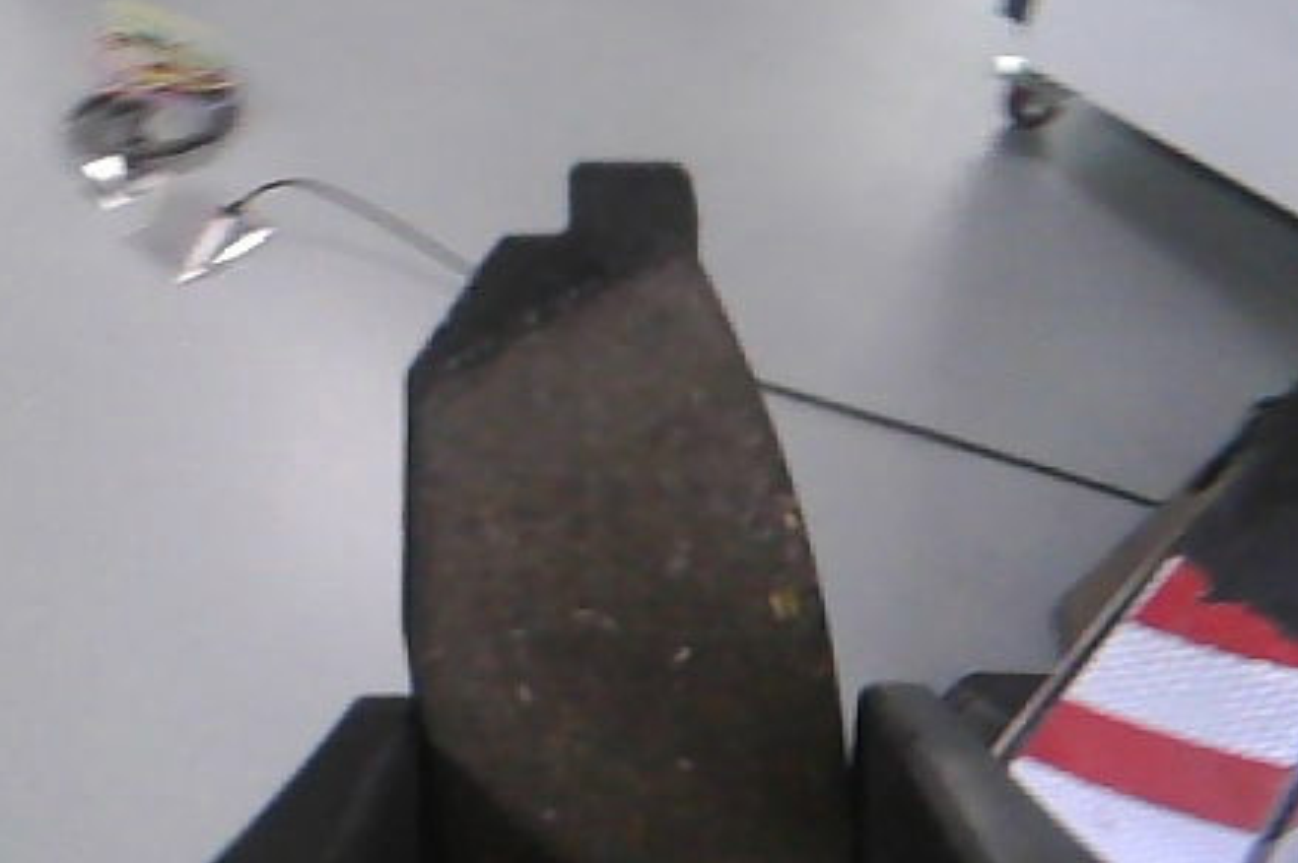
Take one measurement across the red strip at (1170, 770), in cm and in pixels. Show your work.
True size ≈ 14.0 cm
Edge pixels: (1038, 729), (1275, 803)
Size in the image = √((1275 - 1038)² + (803 - 729)²) = 248 px
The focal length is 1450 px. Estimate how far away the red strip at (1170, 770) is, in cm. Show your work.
Depth = focal length · true size / size in the image = 1450 · 14.0 / 248 = 81.9 cm
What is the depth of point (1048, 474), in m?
1.471
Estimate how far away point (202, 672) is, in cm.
126.5
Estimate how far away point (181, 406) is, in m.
1.467
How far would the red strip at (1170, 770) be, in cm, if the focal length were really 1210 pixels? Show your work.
Depth = focal length · true size / size in the image = 1210 · 14.0 / 248 = 68.3 cm
